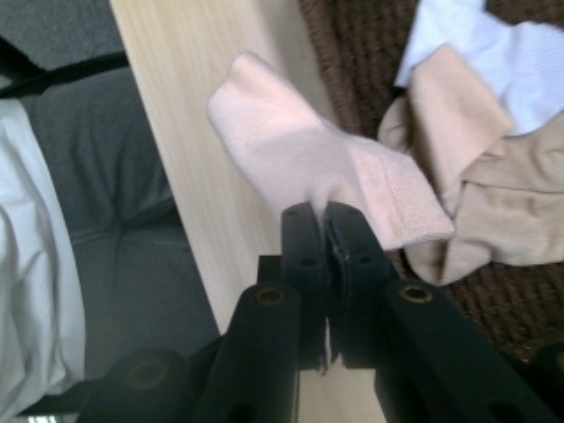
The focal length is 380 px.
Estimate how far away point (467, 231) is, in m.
0.27
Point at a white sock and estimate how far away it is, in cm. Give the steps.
Location: (529, 60)
Edge pixels: (512, 133), (550, 25)
Apparent span = √((550 - 512)² + (133 - 25)²) = 114 px
Physical span ≈ 8.6 cm
Depth = focal length × physical span / apparent span = 380 × 8.6 / 114 = 28.7 cm
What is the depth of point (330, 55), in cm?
21.9
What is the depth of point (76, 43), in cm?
107.1
